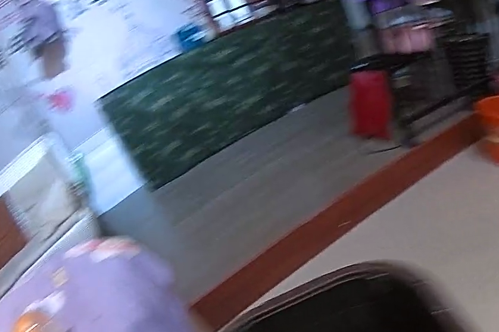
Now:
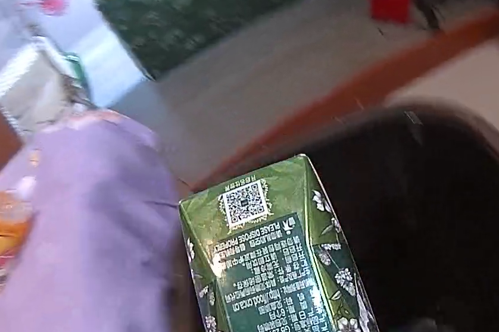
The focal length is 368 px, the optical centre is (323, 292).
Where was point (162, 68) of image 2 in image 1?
[161, 178]
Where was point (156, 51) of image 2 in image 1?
[156, 161]
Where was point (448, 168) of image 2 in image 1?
[401, 312]
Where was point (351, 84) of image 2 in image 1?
[336, 204]
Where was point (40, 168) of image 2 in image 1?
[67, 289]
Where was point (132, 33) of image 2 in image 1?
[134, 140]
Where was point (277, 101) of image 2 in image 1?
[268, 221]
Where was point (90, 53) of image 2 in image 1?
[94, 154]
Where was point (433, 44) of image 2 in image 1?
[412, 158]
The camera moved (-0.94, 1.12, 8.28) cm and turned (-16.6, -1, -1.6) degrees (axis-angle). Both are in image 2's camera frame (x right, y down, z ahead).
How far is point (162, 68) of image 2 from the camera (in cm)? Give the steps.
In image 1: (161, 178)
Lens distortion: too large to triangulate
Depth by eye ≈ 176.8 cm
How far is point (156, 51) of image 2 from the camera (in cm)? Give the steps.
In image 1: (156, 161)
Lens distortion: too large to triangulate
Depth by eye ≈ 167.1 cm
